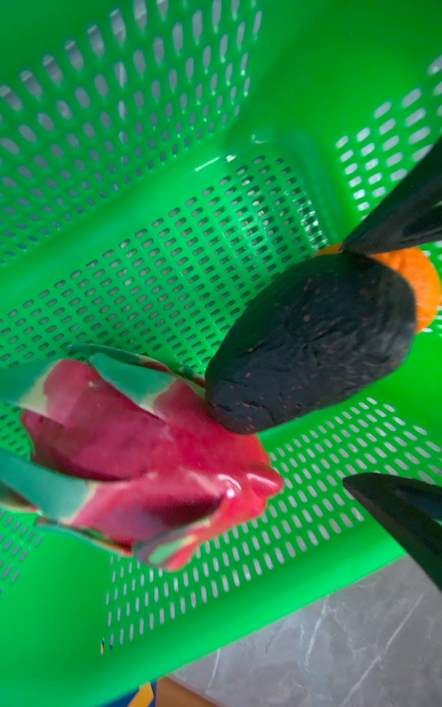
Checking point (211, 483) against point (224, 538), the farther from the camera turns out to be point (224, 538).
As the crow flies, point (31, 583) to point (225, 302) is 10 in.
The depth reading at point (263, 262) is 7 in.
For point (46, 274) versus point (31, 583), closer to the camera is point (46, 274).
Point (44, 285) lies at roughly 6 in from the camera.
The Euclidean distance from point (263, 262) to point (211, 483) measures 6 in.
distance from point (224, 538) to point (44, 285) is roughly 8 in
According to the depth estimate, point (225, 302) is 7 in from the camera.
